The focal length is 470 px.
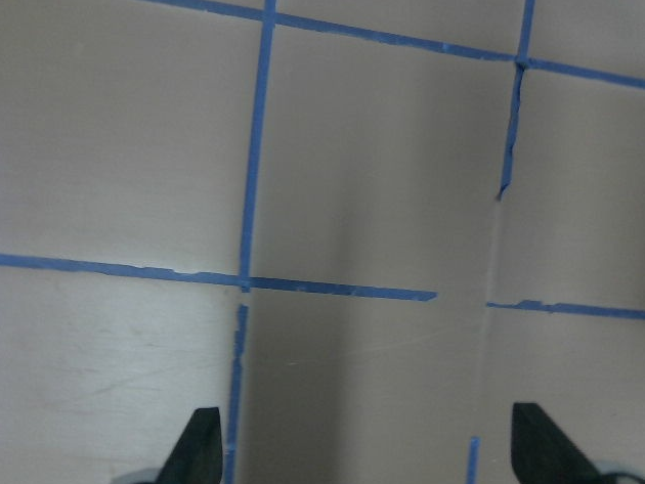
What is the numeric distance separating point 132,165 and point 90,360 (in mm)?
182

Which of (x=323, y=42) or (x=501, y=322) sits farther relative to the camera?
(x=501, y=322)

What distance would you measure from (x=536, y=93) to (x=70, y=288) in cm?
47.6

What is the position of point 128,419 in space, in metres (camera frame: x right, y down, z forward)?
(-0.179, 0.164, 0.439)

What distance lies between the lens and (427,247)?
0.459m

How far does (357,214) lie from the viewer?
1.478 ft

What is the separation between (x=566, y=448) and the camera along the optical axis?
11.6 centimetres

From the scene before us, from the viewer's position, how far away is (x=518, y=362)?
474 millimetres

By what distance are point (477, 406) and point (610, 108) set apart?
0.327m

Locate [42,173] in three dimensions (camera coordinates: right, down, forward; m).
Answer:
(-0.248, -0.061, 0.421)

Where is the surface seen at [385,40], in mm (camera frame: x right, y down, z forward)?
(59, -189, 444)

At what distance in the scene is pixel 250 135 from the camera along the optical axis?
43.6 cm

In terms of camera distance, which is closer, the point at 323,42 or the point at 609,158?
the point at 323,42

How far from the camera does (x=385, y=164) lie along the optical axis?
450 millimetres

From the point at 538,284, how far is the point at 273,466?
315mm

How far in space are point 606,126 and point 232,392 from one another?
45.1cm

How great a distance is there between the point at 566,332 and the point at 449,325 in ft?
0.405

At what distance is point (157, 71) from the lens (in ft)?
1.396

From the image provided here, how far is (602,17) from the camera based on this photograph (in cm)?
46.3

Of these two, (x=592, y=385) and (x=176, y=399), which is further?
(x=592, y=385)

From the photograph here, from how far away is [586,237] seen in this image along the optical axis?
47.4cm
